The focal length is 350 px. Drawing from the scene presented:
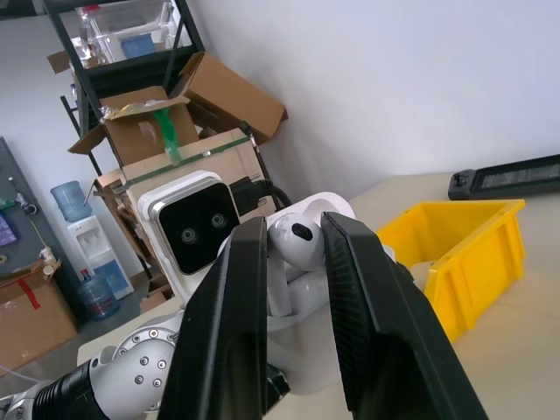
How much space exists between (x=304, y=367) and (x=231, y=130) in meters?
1.03

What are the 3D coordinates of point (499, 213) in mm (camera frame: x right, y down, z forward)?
(227, 5, 345)

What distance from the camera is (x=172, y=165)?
3.317 feet

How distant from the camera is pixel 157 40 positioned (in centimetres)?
132.4

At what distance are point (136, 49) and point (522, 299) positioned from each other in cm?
139.8

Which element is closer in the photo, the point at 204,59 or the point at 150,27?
the point at 204,59

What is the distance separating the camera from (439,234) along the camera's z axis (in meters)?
0.44

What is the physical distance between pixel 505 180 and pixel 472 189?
0.170 ft

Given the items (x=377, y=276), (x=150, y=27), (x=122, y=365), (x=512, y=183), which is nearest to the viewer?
(x=377, y=276)

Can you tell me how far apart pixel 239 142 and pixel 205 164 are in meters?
0.14

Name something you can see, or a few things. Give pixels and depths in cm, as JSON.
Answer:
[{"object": "earbud", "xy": [295, 241], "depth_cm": 9.2}]

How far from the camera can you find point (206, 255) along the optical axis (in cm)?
19.2

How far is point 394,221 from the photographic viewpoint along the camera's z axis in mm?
428

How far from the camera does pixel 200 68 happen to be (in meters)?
1.02

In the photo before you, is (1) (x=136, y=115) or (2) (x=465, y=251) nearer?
(2) (x=465, y=251)

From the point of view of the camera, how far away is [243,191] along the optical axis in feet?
0.71

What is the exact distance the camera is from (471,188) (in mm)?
588

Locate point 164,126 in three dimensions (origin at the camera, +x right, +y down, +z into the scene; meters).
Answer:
(-0.317, -0.236, 0.991)
